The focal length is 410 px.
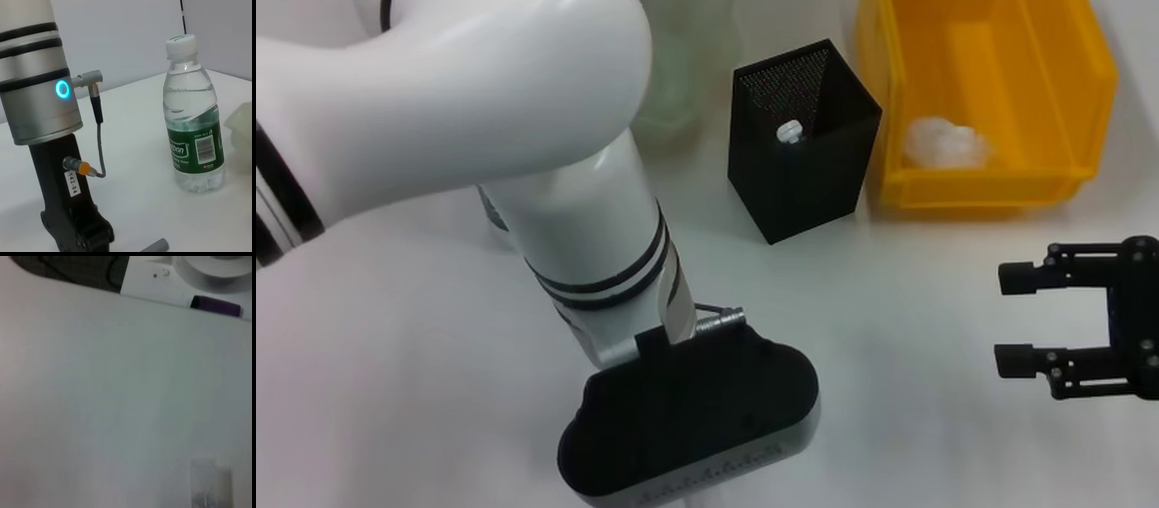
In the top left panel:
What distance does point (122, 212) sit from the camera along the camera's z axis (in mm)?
484

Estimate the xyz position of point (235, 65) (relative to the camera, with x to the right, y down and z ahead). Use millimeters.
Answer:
(224, -124, 865)

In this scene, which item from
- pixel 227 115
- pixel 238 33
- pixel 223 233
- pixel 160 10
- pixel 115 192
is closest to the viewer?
pixel 223 233

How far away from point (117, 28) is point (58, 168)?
2.255ft

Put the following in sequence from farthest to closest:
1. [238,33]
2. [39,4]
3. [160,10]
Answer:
[160,10] → [238,33] → [39,4]

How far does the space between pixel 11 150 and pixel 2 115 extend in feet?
0.678

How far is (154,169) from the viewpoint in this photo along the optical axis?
22.32 inches

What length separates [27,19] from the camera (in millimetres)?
290

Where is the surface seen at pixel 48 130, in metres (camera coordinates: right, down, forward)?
(-0.058, 0.004, 0.305)

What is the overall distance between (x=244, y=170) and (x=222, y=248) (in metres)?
0.150

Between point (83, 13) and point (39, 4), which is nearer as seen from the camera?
point (39, 4)

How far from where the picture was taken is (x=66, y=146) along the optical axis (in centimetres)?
31.8

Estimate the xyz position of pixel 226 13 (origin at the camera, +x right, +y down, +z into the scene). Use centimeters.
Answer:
(19.8, -22.2, 83.7)

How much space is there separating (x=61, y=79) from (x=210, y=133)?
209mm

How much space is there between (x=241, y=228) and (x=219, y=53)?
56.2 centimetres

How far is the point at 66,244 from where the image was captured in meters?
0.333

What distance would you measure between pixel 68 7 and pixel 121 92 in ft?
0.726

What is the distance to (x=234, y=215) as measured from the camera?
43.8 cm

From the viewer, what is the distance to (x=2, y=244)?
469 mm

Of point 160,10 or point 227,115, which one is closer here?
point 227,115

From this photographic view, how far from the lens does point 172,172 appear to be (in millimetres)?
549

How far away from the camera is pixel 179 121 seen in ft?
1.494

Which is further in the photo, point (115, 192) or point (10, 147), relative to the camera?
point (10, 147)
